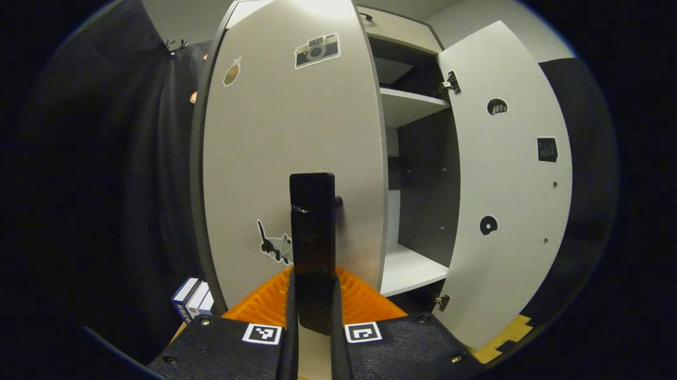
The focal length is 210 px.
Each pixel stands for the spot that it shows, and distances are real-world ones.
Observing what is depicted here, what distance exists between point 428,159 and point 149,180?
902 millimetres

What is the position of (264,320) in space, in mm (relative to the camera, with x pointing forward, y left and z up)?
(73, 32, -71)

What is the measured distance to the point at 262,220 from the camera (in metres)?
0.18

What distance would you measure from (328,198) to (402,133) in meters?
0.57

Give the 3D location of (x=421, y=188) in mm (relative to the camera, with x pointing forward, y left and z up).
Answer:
(534, -231, 2)

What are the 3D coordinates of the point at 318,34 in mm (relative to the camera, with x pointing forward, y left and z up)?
(146, 13, 174)

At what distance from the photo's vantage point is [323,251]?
0.12 meters

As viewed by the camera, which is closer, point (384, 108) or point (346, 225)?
point (346, 225)

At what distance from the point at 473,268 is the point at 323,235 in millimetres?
388

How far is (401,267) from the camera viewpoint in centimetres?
46.9

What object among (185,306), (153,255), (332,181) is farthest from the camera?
(153,255)

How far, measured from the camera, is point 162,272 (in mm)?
496

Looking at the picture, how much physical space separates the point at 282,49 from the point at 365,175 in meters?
0.17

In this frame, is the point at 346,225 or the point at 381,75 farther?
the point at 381,75

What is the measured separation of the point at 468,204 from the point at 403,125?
34.9 centimetres

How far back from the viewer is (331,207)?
0.372 ft

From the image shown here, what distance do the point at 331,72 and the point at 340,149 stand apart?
7.8 cm

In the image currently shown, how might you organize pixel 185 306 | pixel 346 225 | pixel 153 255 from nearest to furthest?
pixel 346 225 < pixel 185 306 < pixel 153 255

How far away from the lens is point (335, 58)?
144mm

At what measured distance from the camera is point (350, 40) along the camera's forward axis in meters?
0.14

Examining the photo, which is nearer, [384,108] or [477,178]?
[477,178]

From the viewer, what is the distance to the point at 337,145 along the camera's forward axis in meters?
0.15

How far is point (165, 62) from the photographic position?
47.0 cm
